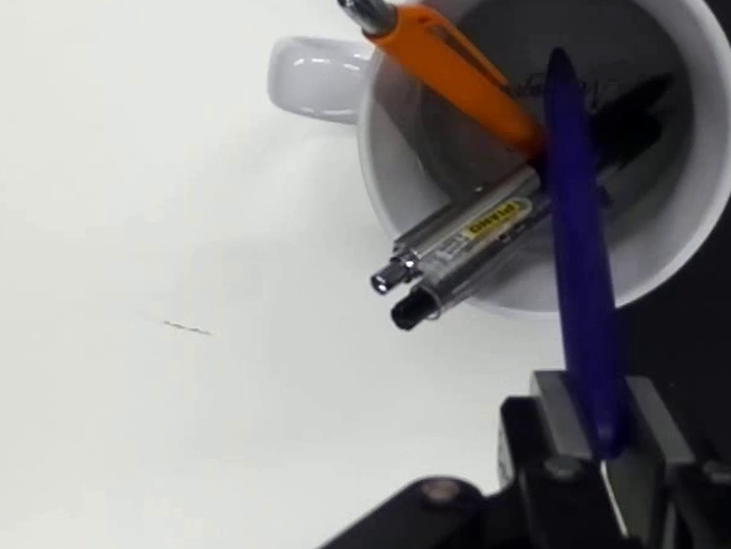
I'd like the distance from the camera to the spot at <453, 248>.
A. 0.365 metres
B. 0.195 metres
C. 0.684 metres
B
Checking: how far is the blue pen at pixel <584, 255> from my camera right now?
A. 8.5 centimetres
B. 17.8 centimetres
B
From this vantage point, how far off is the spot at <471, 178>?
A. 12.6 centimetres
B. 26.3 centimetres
B
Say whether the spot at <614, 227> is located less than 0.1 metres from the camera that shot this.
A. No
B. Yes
A
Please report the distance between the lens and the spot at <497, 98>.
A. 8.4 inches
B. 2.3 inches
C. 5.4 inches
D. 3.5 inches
A
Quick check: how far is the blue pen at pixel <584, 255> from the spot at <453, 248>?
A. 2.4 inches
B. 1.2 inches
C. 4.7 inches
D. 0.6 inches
B
